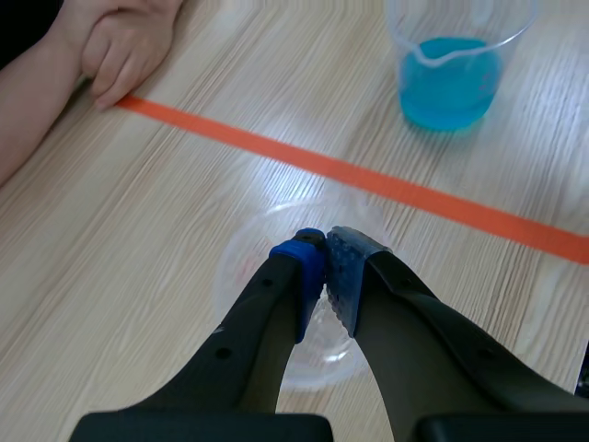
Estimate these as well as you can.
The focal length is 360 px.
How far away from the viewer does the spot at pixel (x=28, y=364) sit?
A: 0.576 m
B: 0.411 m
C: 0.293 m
C: 0.293 m
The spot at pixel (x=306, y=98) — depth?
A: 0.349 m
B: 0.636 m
A: 0.349 m
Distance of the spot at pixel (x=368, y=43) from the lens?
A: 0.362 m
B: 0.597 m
A: 0.362 m
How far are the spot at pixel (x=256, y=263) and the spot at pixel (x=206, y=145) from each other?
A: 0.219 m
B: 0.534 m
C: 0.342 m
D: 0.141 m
D: 0.141 m
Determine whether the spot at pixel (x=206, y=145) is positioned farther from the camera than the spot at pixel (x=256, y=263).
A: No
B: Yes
B: Yes
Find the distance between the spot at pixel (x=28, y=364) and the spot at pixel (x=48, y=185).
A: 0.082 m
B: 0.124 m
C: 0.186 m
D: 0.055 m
C: 0.186 m
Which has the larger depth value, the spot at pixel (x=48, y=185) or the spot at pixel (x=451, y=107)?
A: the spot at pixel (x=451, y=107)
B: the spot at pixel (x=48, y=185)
B: the spot at pixel (x=48, y=185)
